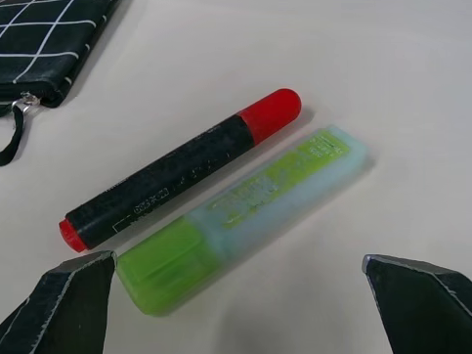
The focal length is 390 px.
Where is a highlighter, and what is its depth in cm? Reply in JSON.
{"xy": [184, 255], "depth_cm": 14.8}
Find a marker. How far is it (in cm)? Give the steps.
Position in the image: (116, 207)
Edges: (64, 240), (299, 99)
Size in the image = √((299 − 64)² + (240 − 99)²) = 274 px
True size ≈ 12.6 cm
Distance from the camera = focal length × true size / size in the image = 390 × 12.6 / 274 = 17.9 cm
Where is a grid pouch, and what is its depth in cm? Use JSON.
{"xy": [17, 51], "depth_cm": 25.6}
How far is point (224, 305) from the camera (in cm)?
14.3
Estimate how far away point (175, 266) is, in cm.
14.7
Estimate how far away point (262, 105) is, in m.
0.18
